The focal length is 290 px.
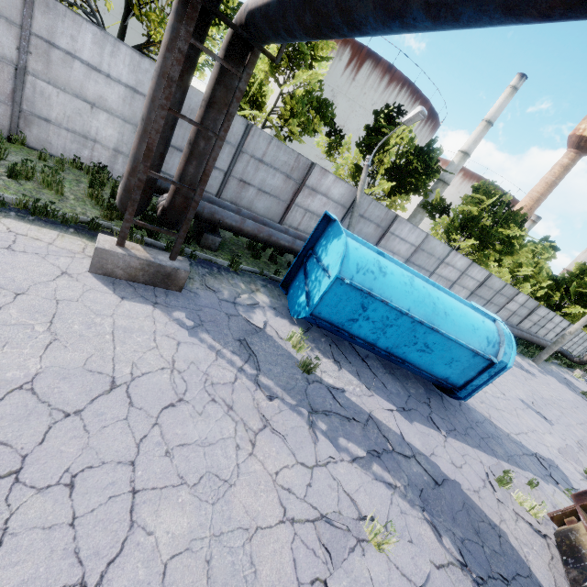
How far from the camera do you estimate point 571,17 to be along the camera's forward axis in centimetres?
124

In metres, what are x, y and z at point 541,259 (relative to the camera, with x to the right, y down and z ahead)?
(24.13, -3.35, 28.55)

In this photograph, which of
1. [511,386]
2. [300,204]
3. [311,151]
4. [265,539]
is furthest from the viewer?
[311,151]

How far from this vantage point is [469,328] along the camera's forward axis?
25.7 feet

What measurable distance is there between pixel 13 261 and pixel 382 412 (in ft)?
25.5

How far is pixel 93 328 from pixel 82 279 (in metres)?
1.32

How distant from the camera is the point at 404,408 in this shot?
741 centimetres

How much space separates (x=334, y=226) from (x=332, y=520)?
248 inches

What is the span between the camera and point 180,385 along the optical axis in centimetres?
463

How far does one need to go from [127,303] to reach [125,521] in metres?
3.59

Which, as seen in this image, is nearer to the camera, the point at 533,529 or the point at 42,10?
the point at 533,529

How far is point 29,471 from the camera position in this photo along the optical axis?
2926mm

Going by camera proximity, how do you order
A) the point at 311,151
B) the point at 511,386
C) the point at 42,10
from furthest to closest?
the point at 311,151 > the point at 511,386 > the point at 42,10

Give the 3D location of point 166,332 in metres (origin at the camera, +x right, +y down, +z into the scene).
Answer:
(-2.34, 0.72, 5.41)

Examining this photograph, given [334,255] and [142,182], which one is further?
[334,255]

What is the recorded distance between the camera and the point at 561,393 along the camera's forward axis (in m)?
18.8

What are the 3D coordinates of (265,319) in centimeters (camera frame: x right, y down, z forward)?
(-71, 66, 744)

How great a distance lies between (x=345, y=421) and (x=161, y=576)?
3825 mm

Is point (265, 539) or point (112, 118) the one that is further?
point (112, 118)

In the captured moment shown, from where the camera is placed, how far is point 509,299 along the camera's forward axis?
25.2m

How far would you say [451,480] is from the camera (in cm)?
581

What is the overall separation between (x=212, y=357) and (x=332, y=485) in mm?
2935

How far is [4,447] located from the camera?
2.98m
